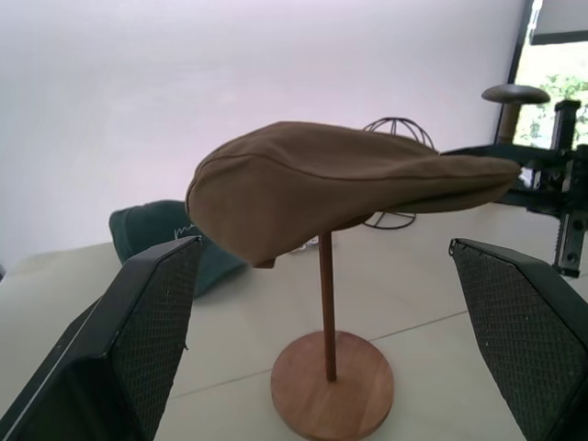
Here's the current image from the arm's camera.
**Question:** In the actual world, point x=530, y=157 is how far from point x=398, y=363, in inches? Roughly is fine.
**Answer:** 11 in

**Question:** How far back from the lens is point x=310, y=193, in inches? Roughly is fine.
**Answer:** 8 in

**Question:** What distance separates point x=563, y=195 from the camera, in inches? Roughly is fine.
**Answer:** 9 in

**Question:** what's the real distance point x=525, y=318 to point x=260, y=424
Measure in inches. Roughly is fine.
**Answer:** 14 in

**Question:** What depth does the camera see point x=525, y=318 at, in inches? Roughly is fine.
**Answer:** 3 in

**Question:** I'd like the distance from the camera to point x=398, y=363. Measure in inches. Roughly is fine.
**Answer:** 17 in

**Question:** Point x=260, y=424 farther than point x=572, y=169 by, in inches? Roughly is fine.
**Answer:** 6 in

